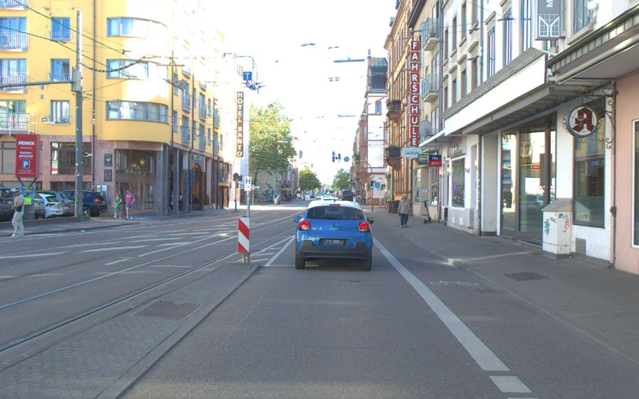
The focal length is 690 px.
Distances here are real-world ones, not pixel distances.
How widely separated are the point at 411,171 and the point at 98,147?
22101 mm

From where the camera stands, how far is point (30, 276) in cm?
1386

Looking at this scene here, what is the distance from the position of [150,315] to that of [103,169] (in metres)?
41.8

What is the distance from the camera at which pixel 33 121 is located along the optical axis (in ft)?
158

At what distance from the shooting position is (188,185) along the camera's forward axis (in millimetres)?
58637

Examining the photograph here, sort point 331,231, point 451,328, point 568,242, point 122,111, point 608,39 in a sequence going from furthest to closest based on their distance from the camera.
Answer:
point 122,111, point 568,242, point 331,231, point 608,39, point 451,328

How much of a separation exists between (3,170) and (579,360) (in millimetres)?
48159

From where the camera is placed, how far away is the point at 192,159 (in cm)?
6015

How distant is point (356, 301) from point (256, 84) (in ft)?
56.0

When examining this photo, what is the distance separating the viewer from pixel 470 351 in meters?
6.91

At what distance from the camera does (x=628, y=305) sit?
9291 mm

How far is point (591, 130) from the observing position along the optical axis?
13219 millimetres

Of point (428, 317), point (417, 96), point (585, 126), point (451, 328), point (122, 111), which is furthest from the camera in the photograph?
point (122, 111)

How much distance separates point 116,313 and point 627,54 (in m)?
8.70

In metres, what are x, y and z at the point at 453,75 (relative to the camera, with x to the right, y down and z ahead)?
(6.38, -5.65, 32.57)

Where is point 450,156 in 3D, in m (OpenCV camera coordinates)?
(6.22, -1.98, 32.53)

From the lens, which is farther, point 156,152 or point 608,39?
point 156,152

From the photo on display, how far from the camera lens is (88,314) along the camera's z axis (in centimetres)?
948

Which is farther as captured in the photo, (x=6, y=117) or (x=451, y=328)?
(x=6, y=117)

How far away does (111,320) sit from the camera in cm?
809

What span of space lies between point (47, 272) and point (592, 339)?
11420 mm

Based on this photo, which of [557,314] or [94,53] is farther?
[94,53]

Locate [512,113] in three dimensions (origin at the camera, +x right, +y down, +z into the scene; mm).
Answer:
(5502, -2344, 19365)
